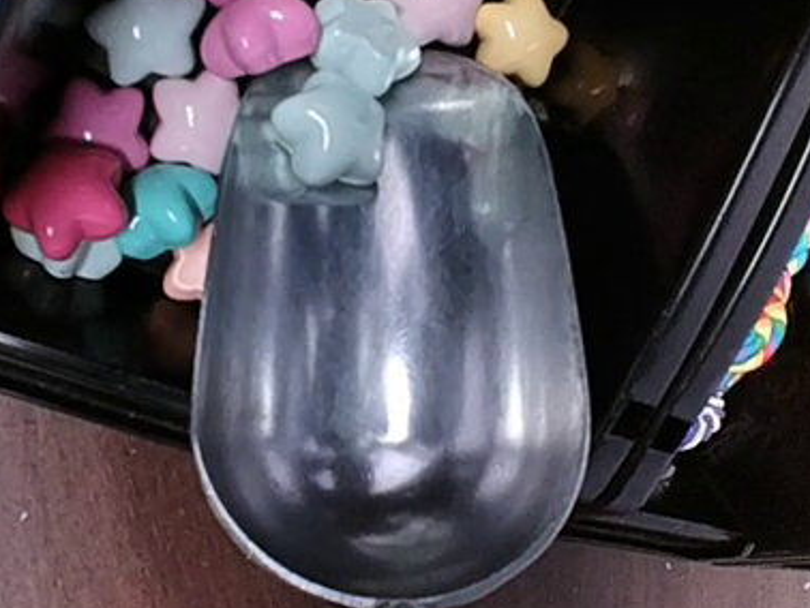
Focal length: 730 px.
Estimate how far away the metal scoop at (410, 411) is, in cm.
10.7
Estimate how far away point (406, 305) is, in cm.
10.9
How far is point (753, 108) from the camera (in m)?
0.108
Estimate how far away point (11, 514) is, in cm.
14.3
